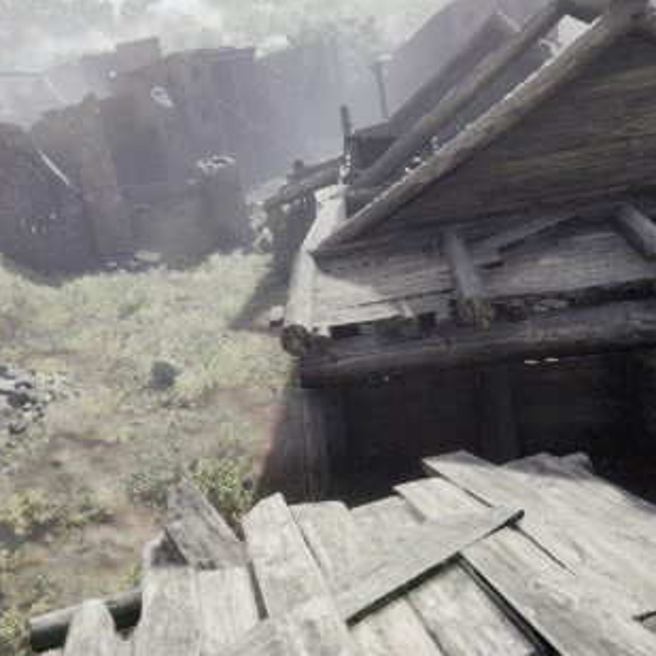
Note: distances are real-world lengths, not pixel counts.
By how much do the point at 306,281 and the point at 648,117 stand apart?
196 inches

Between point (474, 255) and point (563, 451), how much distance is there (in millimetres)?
3468

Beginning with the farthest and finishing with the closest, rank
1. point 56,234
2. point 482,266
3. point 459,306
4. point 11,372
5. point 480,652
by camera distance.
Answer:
point 56,234 → point 11,372 → point 482,266 → point 459,306 → point 480,652

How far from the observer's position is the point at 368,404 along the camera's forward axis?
11352mm

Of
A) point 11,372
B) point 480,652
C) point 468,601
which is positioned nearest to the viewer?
point 480,652

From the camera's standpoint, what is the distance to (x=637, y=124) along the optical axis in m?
9.82

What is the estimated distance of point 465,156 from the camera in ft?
32.7

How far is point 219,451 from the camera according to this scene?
40.2 ft

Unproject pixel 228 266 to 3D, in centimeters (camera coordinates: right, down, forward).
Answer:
(-367, -220, 2392)

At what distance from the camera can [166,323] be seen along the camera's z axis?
704 inches

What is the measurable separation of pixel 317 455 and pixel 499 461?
3285mm

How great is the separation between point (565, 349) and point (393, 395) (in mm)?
3221

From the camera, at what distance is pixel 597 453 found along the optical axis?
11.0 metres

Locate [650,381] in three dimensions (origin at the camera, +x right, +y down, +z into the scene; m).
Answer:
(4.43, 0.74, 10.50)

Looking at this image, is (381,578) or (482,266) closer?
(381,578)

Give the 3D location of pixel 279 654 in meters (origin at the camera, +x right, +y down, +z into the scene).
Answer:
(-0.34, 2.08, 4.36)

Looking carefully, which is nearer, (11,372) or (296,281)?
(296,281)

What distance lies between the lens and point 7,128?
22632 mm

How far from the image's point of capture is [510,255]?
9.75 m

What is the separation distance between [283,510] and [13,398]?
358 inches

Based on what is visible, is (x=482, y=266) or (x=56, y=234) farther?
(x=56, y=234)

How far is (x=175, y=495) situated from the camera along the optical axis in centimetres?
673

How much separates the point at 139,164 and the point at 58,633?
32.5 metres
